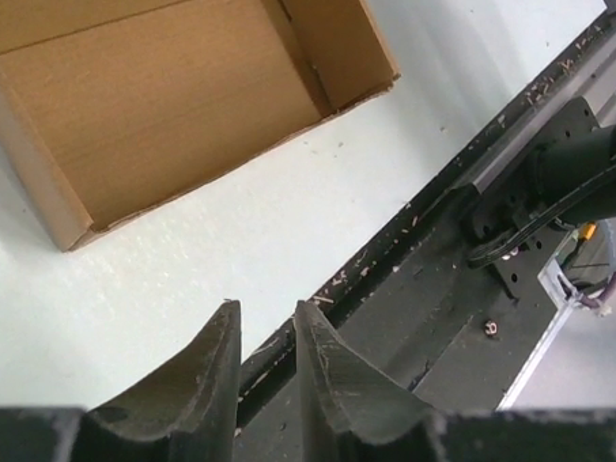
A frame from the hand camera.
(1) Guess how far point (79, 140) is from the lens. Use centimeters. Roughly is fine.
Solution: 23
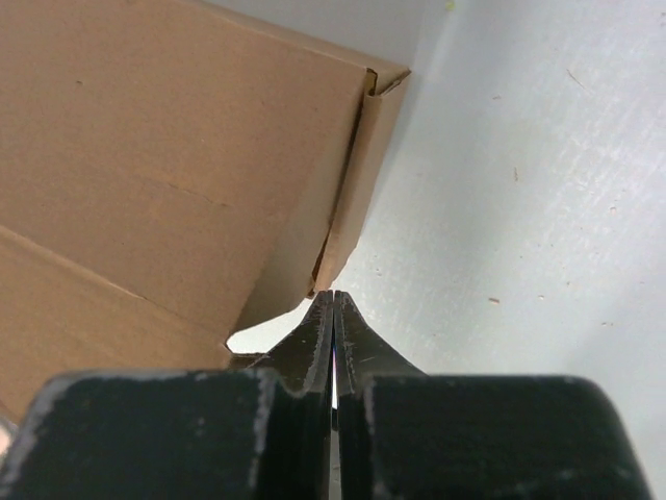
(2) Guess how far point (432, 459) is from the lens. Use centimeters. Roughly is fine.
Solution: 3
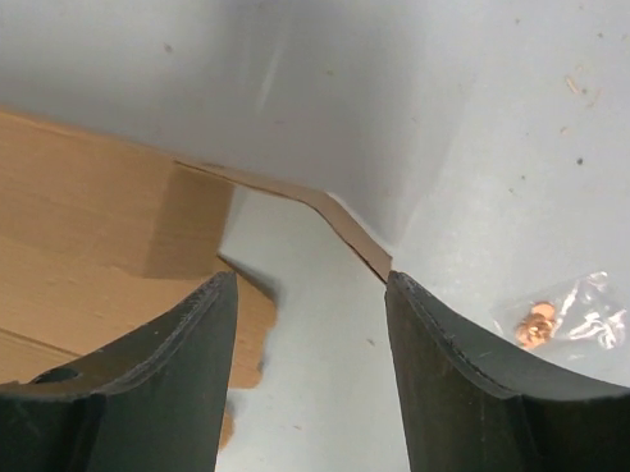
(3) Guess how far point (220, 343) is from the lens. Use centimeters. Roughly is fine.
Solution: 12
